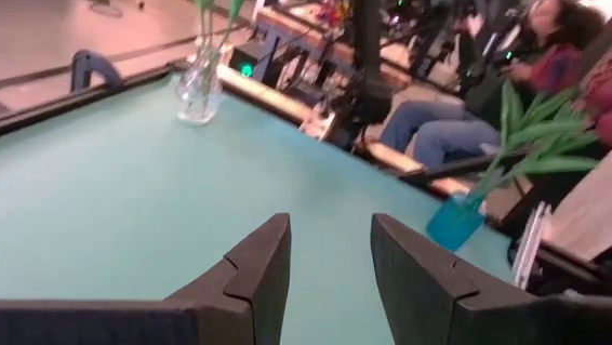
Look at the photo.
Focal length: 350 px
- Which is the closer of the two, pixel (256,238) or pixel (341,159)?
- That's pixel (256,238).
- Q: distance between pixel (497,268) and pixel (211,123)?
- Just about 54.9 cm.
- So is pixel (401,333) further from the camera than 5 cm, would you say? (yes/no)
- Yes.
- What's the camera depth reading for pixel (497,268)?
- Roughly 59.1 cm.
